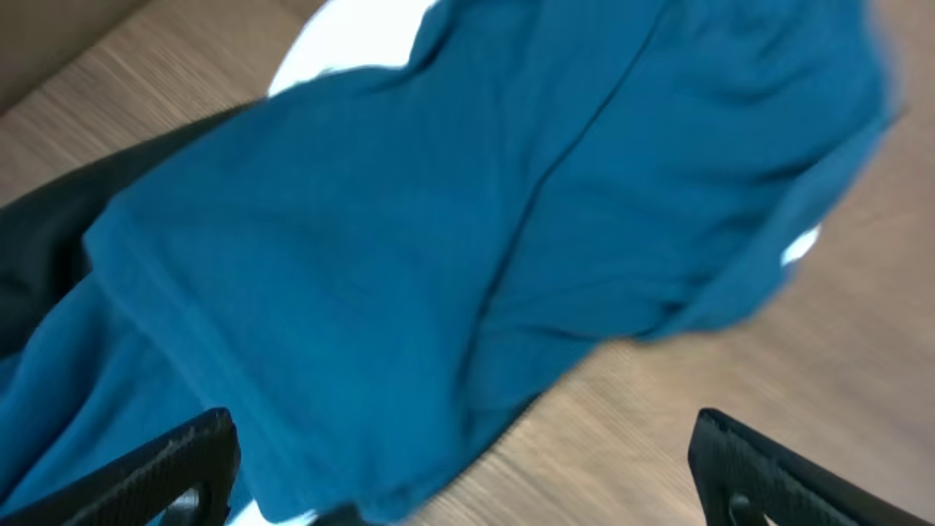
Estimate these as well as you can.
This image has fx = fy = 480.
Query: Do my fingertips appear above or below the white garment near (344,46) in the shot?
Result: Below.
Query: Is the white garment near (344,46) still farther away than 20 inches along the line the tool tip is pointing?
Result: no
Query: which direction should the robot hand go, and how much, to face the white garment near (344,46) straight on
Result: 2.4 inches to the left and 2.6 inches up.
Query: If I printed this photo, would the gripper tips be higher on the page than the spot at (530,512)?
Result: Yes.
